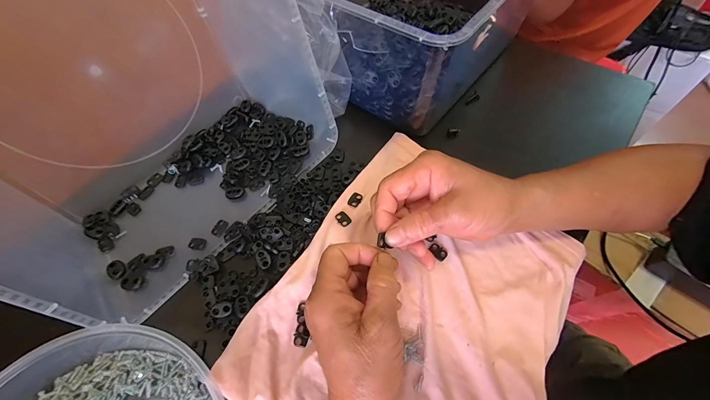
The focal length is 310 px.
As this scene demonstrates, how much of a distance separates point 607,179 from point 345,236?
0.769ft

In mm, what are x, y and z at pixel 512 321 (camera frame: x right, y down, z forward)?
(138, 106, 269)

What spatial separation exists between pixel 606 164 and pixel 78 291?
0.499 meters

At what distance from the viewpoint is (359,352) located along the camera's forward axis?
18.3cm

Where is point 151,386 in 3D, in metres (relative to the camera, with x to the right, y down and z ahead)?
(-0.172, 0.157, 0.259)

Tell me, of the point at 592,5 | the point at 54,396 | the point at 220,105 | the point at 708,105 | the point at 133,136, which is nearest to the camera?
the point at 54,396

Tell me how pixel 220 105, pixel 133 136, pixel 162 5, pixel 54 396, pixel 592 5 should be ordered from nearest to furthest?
pixel 54 396 → pixel 162 5 → pixel 133 136 → pixel 220 105 → pixel 592 5

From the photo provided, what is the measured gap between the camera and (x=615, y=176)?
25.7 centimetres

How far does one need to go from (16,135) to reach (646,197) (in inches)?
21.93

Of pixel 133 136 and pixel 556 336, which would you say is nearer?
pixel 556 336

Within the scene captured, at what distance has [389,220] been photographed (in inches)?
9.34

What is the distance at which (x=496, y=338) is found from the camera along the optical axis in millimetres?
263

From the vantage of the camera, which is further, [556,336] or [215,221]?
[215,221]

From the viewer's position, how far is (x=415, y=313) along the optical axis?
27.6 cm

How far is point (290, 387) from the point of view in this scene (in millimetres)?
245

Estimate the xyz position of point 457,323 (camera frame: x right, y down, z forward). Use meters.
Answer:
(0.090, 0.108, 0.268)

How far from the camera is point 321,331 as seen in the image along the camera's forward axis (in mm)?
192

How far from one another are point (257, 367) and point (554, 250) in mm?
290

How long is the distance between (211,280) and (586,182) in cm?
35.1

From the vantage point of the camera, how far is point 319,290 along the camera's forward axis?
0.658 ft

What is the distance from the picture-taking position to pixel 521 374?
243 millimetres

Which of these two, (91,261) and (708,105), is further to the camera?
(708,105)

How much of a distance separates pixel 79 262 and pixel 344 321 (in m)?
0.298
